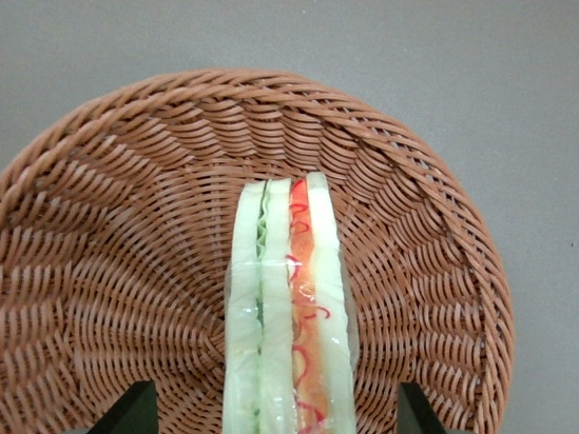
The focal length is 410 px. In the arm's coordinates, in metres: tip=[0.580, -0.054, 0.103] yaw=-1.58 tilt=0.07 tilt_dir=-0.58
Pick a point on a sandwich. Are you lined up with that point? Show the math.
Sandwich: at (288, 337)
Going straight down, the gripper lands at: (280, 389)
Gap right in the picture ≈ 0.004 m
Gap up in the picture ≈ 0.021 m
Picture right, in the arm's axes = (cos(yaw), sin(yaw)) = (cos(-1.58), sin(-1.58)) = (-0.009, -1.000)
Picture up, in the arm's axes = (-sin(yaw), cos(yaw)) = (1.000, -0.009)
Move = gap right × picture right + gap up × picture up = 0.004 × (-0.009, -1.000) + 0.021 × (1.000, -0.009) = (0.021, -0.004) m
Goal = tip + move = (0.580, -0.054) + (0.021, -0.004) = (0.601, -0.058) m
Distance to move = √(0.021² + (-0.004)²) = 0.021 m
Lined up (within 0.02 m)? 0.021 ≥ 0.02, so no
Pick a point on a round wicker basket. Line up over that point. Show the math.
Round wicker basket: at (98, 264)
Going straight down, the gripper lands at: (280, 389)
Gap right in the picture ≈ -0.110 m
Gap up in the picture ≈ 0.041 m
Picture right, in the arm's axes = (cos(yaw), sin(yaw)) = (cos(-1.58), sin(-1.58)) = (-0.009, -1.000)
Picture up, in the arm's axes = (-sin(yaw), cos(yaw)) = (1.000, -0.009)
Move = gap right × picture right + gap up × picture up = -0.110 × (-0.009, -1.000) + 0.041 × (1.000, -0.009) = (0.042, 0.110) m
Goal = tip + move = (0.580, -0.054) + (0.042, 0.110) = (0.622, 0.056) m
Distance to move = √(0.042² + 0.110²) = 0.118 m
Lined up to begin with (within 0.02 m)? 0.118 ≥ 0.02, so no
